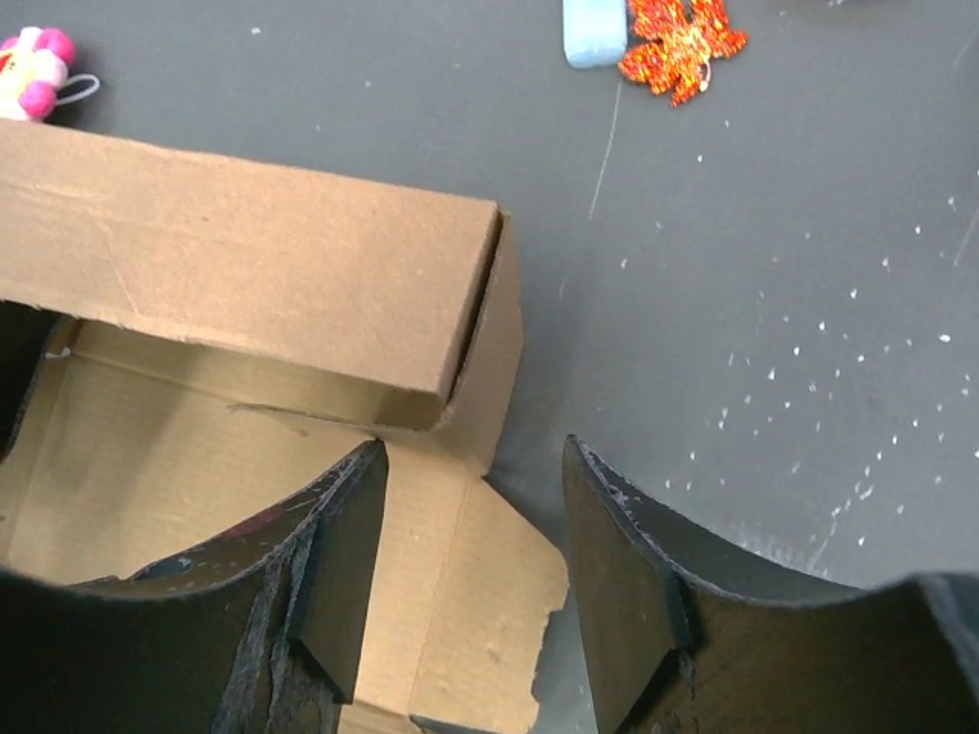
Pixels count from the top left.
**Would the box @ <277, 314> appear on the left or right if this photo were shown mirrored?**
right

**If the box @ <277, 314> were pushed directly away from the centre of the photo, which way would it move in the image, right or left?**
left

